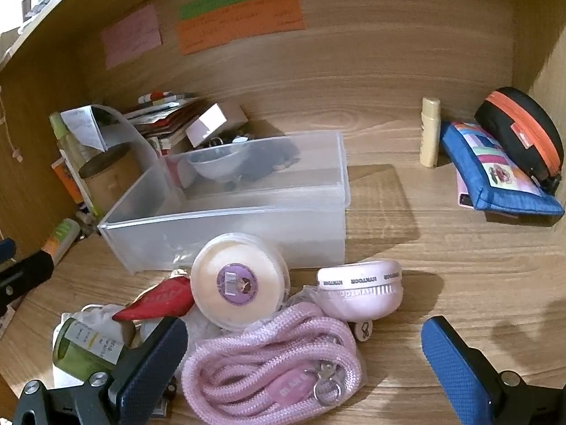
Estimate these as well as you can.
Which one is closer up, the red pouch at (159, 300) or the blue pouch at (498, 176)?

the red pouch

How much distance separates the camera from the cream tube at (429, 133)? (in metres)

approx. 0.334 metres

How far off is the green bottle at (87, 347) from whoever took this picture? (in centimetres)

approx. 15.6 centimetres

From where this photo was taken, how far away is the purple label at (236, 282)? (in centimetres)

approx. 18.0 centimetres

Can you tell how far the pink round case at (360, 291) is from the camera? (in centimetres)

approx. 17.2 centimetres

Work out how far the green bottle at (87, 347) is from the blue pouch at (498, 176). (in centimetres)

approx. 40.6 centimetres

